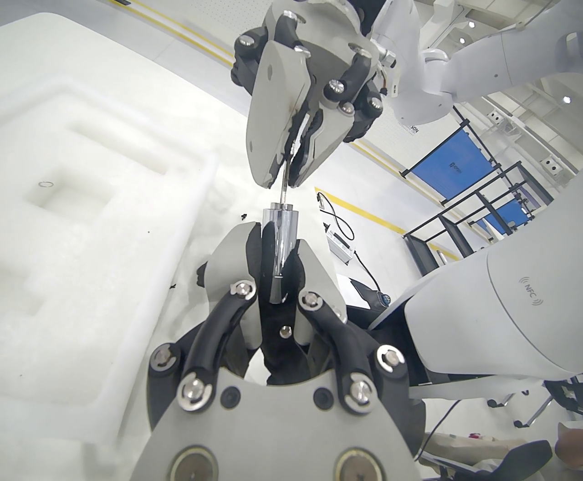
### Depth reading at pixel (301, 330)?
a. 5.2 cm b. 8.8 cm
b.

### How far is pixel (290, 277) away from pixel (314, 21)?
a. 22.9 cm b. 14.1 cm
b.

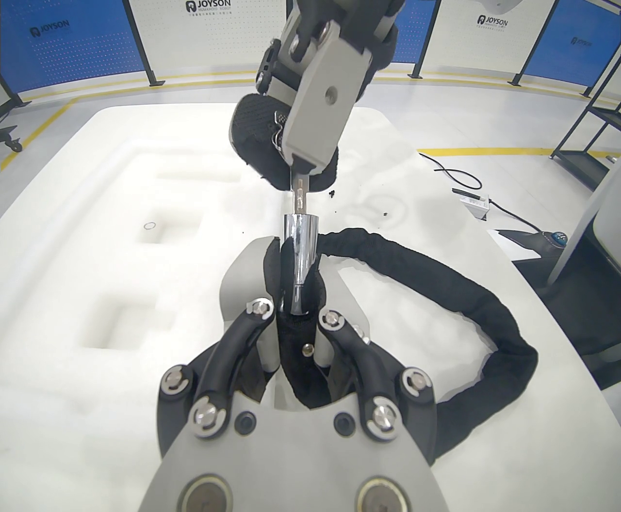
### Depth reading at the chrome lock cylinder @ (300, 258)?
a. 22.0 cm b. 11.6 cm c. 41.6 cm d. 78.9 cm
b.

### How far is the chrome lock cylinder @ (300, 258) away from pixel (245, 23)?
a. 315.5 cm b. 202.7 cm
a.

